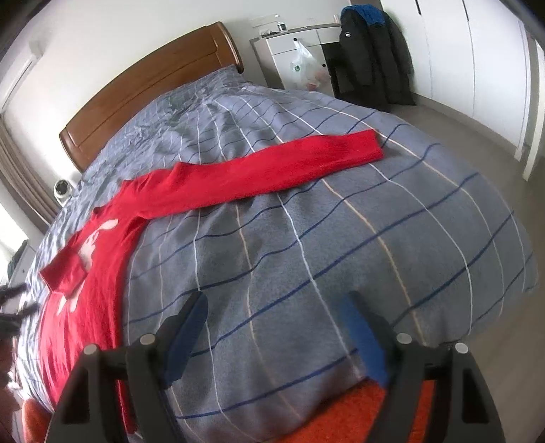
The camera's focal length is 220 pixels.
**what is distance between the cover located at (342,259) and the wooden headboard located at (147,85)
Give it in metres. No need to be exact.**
1.85 m

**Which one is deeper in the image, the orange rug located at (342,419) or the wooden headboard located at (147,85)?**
The wooden headboard

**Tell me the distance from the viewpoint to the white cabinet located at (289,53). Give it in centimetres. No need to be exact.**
116 cm

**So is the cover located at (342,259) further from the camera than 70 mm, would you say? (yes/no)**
Yes

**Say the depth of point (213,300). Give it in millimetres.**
158 mm

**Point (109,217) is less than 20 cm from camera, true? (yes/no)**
No

